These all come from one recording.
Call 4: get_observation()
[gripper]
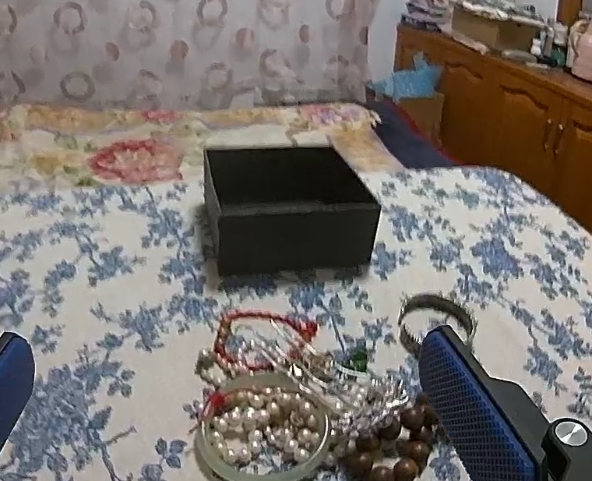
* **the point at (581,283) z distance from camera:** 394mm
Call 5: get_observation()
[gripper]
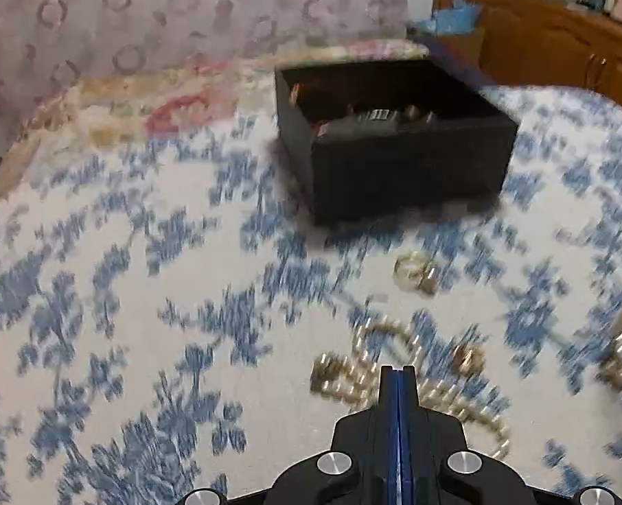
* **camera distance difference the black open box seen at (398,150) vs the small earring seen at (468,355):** 46mm
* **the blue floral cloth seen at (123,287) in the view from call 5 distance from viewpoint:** 217mm
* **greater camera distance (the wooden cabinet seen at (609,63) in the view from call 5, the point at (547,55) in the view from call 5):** The point at (547,55) in the view from call 5
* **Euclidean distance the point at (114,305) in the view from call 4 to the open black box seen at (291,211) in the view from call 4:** 146mm
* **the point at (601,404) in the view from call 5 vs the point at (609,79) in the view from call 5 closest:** The point at (601,404) in the view from call 5
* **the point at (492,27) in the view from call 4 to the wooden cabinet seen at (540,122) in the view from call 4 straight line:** 447mm
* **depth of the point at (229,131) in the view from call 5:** 337mm
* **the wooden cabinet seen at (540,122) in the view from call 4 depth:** 1509mm
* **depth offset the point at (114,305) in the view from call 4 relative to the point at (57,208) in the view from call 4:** -105mm
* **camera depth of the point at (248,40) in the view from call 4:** 2080mm
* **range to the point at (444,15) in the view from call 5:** 1631mm
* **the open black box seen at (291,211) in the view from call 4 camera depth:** 349mm
